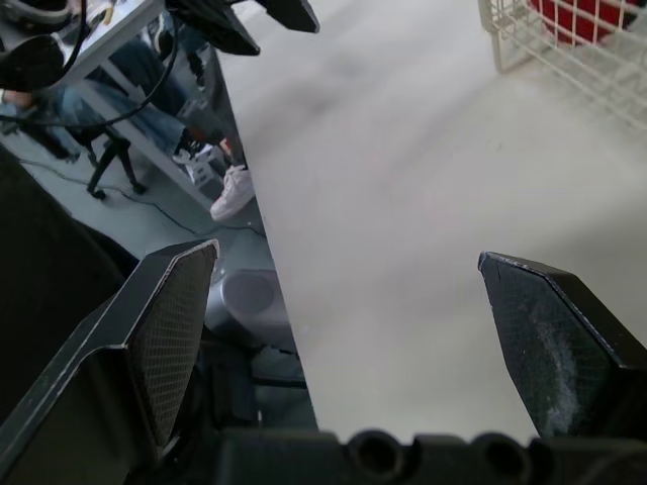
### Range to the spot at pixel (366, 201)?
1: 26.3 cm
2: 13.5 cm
1: 26.3 cm

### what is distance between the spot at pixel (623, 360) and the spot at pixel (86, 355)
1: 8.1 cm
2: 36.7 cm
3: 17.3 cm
1: 8.1 cm

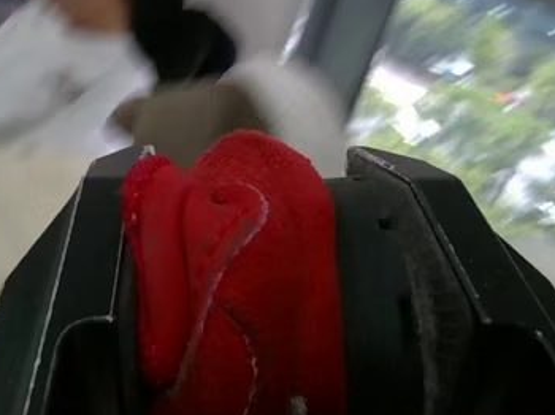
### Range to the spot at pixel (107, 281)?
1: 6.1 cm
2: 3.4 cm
1: 6.1 cm

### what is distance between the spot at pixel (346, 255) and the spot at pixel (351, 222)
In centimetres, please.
0.5 cm.

